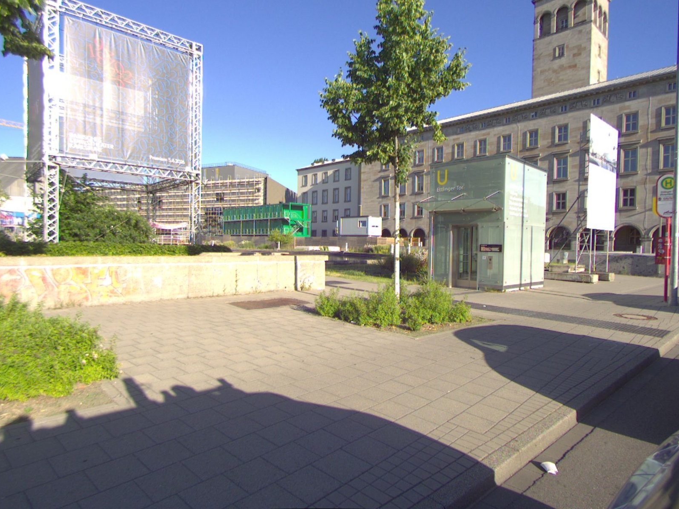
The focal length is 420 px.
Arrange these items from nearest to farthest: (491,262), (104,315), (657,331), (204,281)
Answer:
(104,315) → (657,331) → (204,281) → (491,262)

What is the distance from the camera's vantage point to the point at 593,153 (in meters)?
18.0

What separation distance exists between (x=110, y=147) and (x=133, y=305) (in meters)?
8.39

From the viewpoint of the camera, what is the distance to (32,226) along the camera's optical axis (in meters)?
14.4

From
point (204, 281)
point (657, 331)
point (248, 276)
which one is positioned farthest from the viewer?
point (248, 276)

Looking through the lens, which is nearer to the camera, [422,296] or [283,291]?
[422,296]

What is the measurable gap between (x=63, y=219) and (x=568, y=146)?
183ft

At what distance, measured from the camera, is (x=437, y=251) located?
1525cm

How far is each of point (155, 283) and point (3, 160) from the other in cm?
853

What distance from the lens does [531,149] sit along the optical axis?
56.8m

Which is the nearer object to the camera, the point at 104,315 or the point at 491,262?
the point at 104,315

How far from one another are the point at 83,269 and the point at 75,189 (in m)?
9.83

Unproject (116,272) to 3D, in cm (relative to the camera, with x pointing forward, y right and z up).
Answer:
(829, -449, -35)

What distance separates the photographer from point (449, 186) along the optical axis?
14.8 metres

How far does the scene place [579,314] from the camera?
9194 mm

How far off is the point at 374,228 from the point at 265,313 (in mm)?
56350

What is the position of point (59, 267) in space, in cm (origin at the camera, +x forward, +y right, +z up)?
(757, -518, -23)

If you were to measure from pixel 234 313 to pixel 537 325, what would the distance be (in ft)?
18.0

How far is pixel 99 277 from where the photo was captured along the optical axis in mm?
8052

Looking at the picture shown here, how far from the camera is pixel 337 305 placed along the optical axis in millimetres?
7943

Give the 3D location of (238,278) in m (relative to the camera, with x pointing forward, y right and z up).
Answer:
(10.20, -2.48, -0.56)

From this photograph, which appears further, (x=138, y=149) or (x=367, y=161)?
(x=138, y=149)

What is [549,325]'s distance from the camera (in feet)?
25.4
